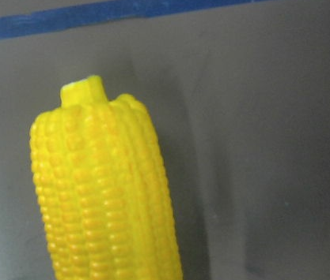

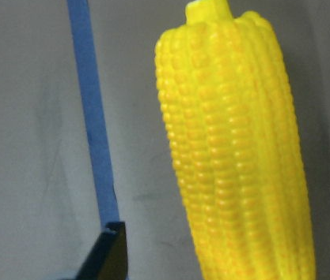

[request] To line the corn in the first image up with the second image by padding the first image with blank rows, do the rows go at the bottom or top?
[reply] bottom
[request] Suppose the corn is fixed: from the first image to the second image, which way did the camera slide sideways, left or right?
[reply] left
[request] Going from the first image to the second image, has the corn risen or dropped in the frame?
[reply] risen
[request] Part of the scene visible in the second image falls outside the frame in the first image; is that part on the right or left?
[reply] left
